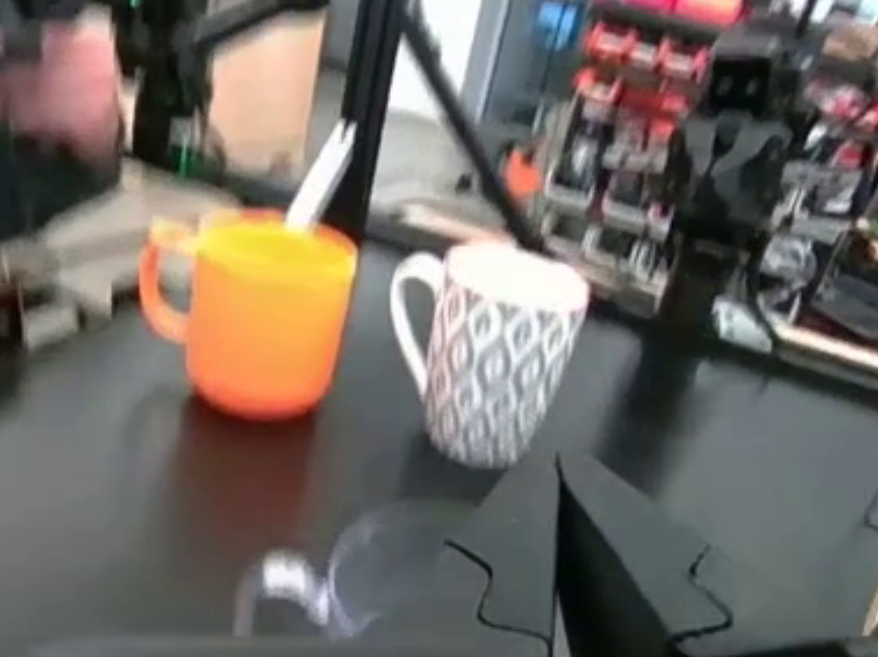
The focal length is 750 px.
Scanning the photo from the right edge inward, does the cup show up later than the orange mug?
No.

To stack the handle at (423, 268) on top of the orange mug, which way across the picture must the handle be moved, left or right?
Left.

